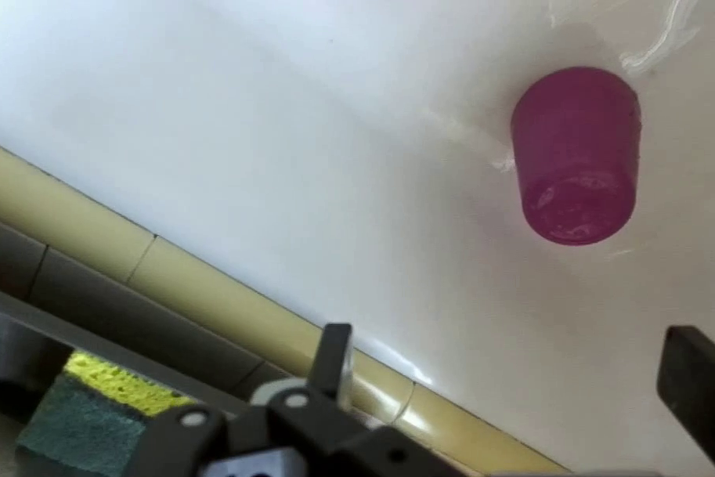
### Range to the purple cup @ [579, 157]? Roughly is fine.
approximately 11 inches

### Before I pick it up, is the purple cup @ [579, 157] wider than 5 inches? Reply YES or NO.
NO

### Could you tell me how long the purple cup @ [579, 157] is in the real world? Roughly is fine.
approximately 4 inches

